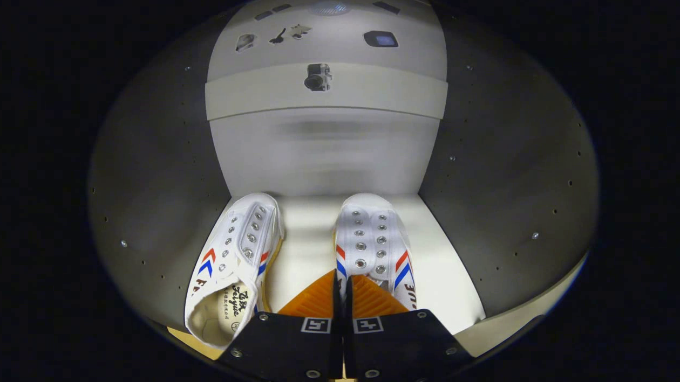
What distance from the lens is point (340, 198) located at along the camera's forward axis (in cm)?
30.2

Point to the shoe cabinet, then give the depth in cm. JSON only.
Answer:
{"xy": [312, 235], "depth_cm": 23.7}

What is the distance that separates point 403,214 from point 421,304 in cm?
16.7

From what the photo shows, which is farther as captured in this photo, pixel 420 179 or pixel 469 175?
pixel 420 179

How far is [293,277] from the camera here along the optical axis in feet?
0.593

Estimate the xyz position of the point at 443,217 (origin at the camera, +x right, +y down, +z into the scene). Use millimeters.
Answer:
(160, 46, 238)

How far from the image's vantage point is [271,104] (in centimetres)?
19.7

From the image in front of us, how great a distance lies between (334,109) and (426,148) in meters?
0.159

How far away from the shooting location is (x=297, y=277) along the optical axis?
180 mm

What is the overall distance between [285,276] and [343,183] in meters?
0.185

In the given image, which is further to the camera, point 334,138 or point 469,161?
point 334,138

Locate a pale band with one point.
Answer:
(371,89)

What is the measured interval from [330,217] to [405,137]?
7.11 inches

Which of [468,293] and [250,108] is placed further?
[250,108]

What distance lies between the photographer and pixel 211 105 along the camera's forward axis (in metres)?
0.177

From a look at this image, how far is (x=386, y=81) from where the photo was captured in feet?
0.604

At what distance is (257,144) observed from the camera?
0.766 feet

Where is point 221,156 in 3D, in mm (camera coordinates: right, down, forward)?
(-194, -67, 237)

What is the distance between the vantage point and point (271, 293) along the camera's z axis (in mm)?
158

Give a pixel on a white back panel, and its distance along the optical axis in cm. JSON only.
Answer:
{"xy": [325, 154], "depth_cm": 25.5}
